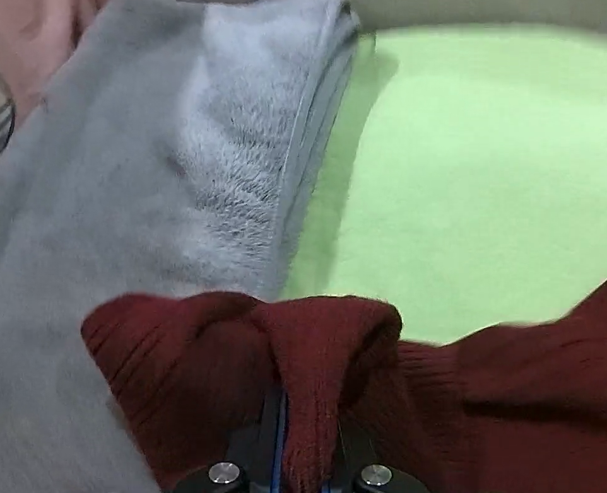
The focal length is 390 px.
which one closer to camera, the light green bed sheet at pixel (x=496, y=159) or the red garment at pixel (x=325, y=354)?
red garment

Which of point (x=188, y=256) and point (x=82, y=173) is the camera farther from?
point (x=82, y=173)

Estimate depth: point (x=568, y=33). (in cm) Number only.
26.3

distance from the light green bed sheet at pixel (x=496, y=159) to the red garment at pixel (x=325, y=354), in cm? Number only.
18.9

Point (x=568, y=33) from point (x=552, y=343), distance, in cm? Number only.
31.1

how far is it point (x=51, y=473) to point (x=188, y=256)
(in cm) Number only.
12.2

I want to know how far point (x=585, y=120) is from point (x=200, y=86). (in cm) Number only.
26.9

